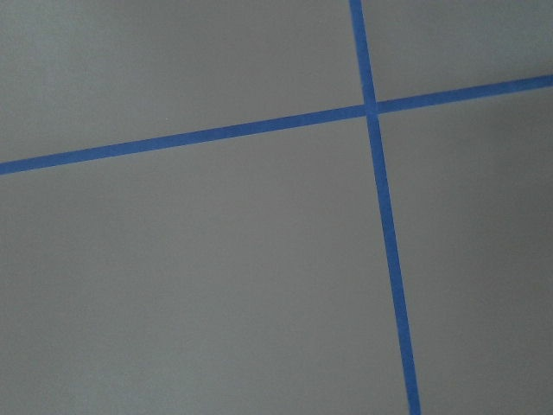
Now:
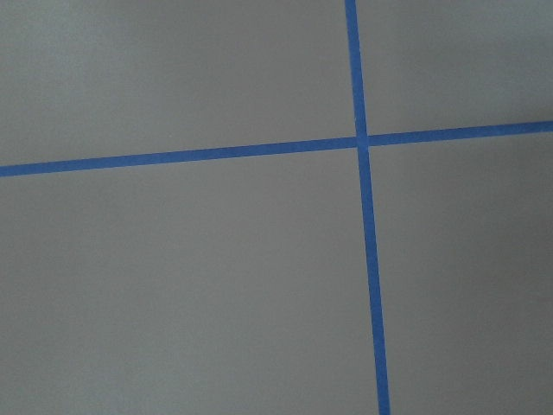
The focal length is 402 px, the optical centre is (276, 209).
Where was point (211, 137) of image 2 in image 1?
[209, 117]
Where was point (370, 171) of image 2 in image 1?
[381, 140]
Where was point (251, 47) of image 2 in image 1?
[245, 16]
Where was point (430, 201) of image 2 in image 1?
[447, 168]
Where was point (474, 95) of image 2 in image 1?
[487, 50]
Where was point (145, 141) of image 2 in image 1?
[139, 126]
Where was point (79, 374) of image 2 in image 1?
[93, 376]
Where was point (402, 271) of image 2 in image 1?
[421, 244]
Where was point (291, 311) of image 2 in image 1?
[308, 294]
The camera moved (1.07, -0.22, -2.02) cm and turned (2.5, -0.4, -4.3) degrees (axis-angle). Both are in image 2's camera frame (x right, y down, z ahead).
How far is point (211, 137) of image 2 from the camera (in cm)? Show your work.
In image 1: (209, 117)
Lens distortion: small
Without the rotation = (209, 117) rotated by (-2.5, 0.4, 4.3) degrees = (219, 131)
Disparity in x = 219 − 211 = 8 px, too small to triangulate
Depth ≈ 36.4 cm
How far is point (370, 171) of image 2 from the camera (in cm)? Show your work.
In image 1: (381, 140)
Lens distortion: small
Without the rotation = (381, 140) rotated by (-2.5, 0.4, 4.3) degrees = (388, 166)
Disparity in x = 388 − 370 = 18 px
Pixels from centre = 388 − 276 = 112 px
Depth = (focal length × move right − pixels from centre × move ahead) ÷ disparity = (402 × 1.07 − 112 × (-2.02)) ÷ 18 = (430.14 − (-226.24)) ÷ 18 = 656.38 ÷ 18 = 36.5 cm
